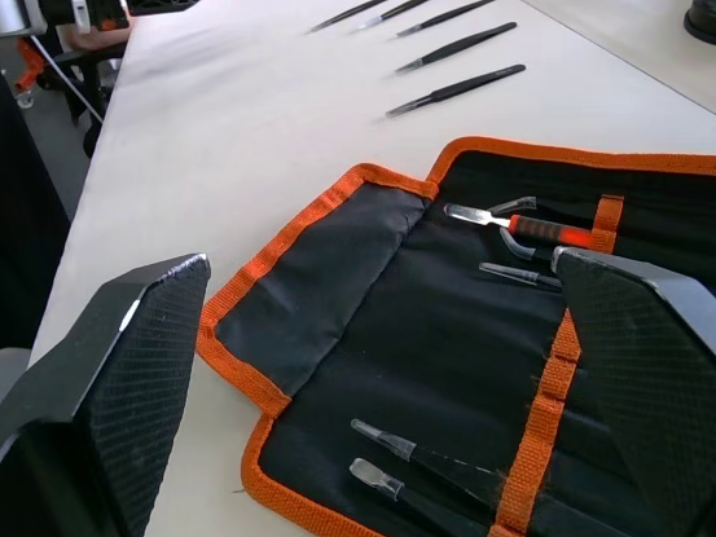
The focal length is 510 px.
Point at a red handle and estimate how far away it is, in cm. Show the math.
Location: (539, 229)
Edges: (511, 224), (589, 240)
Apparent size = √((589 - 511)² + (240 - 224)²) = 80 px
True size ≈ 3.5 cm
Depth = focal length · true size / apparent size = 510 · 3.5 / 80 = 22.3 cm
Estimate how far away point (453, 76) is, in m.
0.372
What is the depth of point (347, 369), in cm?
20.5
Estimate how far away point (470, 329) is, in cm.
20.9
